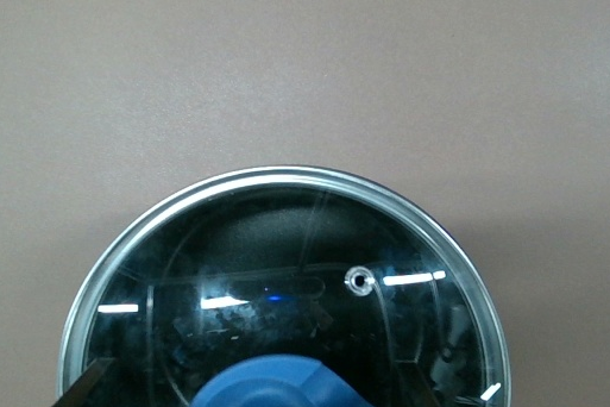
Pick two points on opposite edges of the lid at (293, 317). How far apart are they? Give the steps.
Real size ≈ 15.8 cm
Edge pixels: (65, 328), (493, 308)
Size in the image = √((493 − 65)² + (328 − 308)²) = 428 px
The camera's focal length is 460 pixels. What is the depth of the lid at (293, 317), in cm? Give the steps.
Distance from the camera = focal length × real size ÷ size in the image = 460 × 15.8 ÷ 428 = 17.0 cm
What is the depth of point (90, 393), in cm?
12.9
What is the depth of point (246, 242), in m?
0.18
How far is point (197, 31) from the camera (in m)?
0.25
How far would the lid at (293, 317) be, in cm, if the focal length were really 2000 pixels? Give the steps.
Distance from the camera = focal length × real size ÷ size in the image = 2000 × 15.8 ÷ 428 = 73.8 cm
